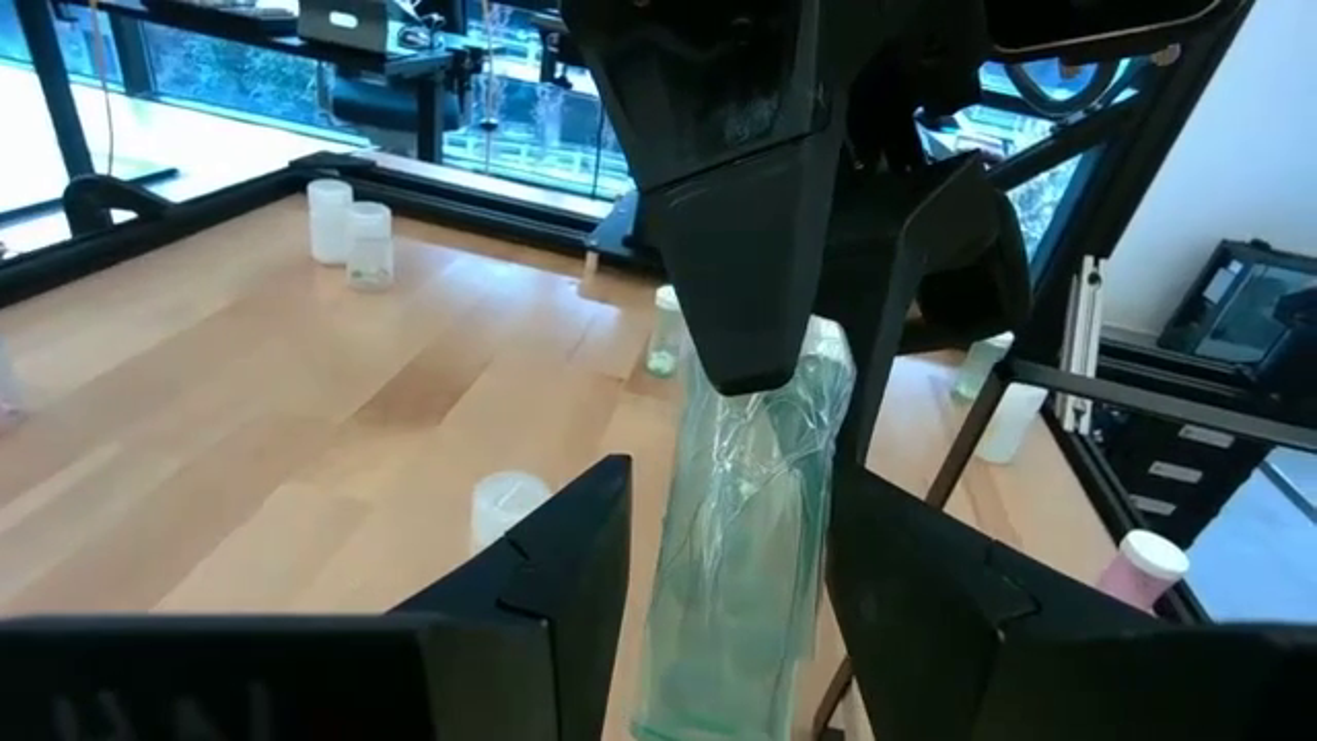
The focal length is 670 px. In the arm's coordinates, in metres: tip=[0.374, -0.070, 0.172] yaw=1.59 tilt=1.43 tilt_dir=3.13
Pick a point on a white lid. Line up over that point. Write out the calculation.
White lid: at (1155, 554)
Spot straight below the gripper: (726, 493)
Offset right in the picture ≈ 0.252 m
Offset up in the picture ≈ 0.150 m, ignoring height (the point only appears below the landing spot because of the viewpoint)
Picture right, in the arm's axes = (cos(yaw), sin(yaw)) = (cos(1.59), sin(1.59)) = (-0.019, 1.000)
Picture up, in the arm's axes = (-sin(yaw), cos(yaw)) = (-1.000, -0.019)
Move = offset right × picture right + offset up × picture up = 0.252 × (-0.019, 1.000) + 0.150 × (-1.000, -0.019) = (-0.155, 0.249) m
Target = tip + move = (0.374, -0.070) + (-0.155, 0.249) = (0.219, 0.179) m
Distance to move = √((-0.155)² + 0.249²) = 0.293 m
Lined up before the move (within 0.02 m)? 0.293 ≥ 0.02, so no
